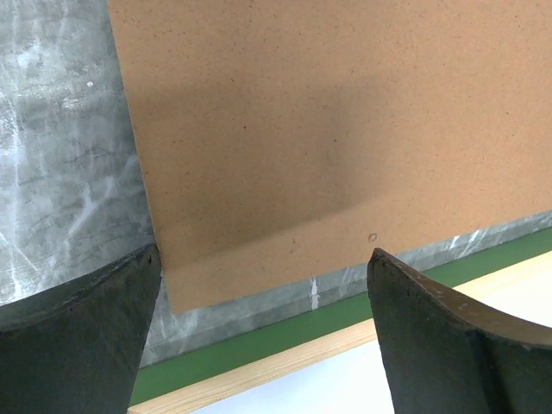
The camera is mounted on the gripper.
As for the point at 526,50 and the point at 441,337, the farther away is the point at 526,50.
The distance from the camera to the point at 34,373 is 0.07 m.
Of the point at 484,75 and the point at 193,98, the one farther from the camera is the point at 484,75.
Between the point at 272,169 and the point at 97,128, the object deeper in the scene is the point at 272,169.
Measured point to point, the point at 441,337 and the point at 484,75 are 0.15 m apart.
